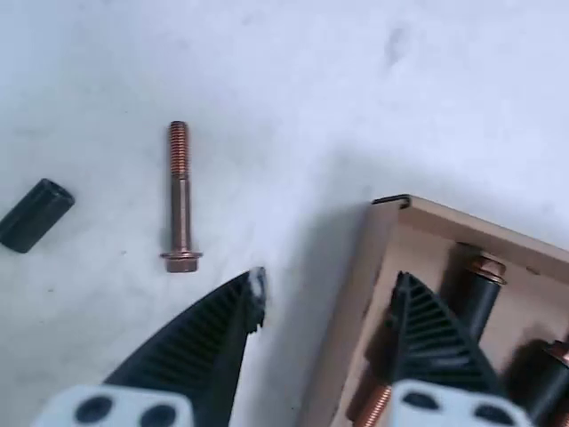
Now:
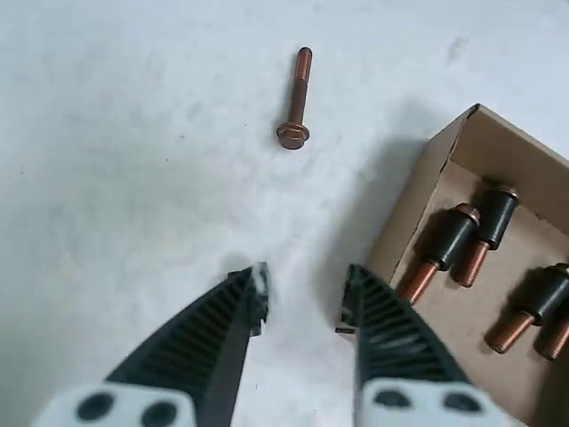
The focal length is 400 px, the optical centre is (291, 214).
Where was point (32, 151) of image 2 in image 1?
out of view
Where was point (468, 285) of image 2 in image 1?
hidden
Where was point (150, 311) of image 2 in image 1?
out of view
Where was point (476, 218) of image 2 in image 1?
hidden
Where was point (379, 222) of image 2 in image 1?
[319, 331]
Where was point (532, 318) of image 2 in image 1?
hidden
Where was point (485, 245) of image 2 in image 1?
hidden
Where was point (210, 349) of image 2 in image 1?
on the gripper
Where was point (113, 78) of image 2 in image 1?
out of view
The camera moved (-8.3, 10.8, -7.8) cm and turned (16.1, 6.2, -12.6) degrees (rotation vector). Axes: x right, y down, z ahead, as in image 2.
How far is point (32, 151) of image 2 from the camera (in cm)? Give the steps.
Same point in image 1: out of view, so can't triangulate
Depth ≈ 22.3 cm
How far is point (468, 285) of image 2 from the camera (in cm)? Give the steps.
Same point in image 1: hidden, so can't triangulate
Depth ≈ 24.4 cm
